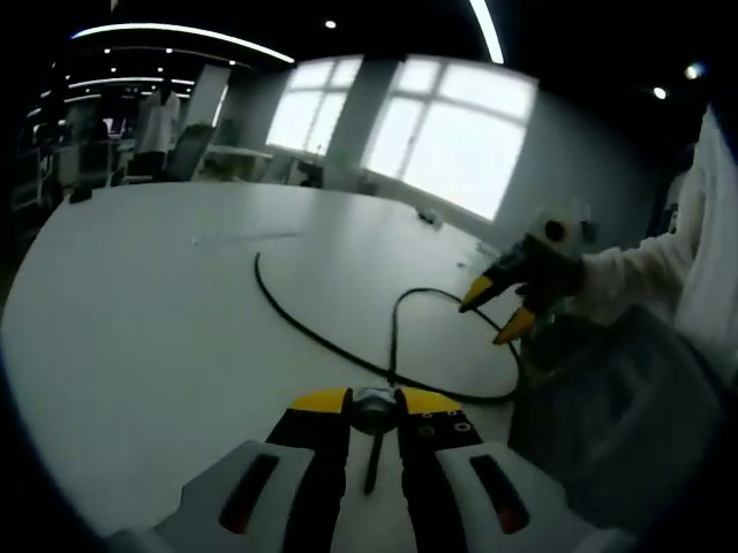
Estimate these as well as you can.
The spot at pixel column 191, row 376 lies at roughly 6.6 inches from the camera.
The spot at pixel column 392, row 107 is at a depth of 92.6 inches.
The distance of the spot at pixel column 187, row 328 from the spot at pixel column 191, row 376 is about 2.6 inches.
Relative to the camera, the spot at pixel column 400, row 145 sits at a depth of 95.8 inches.
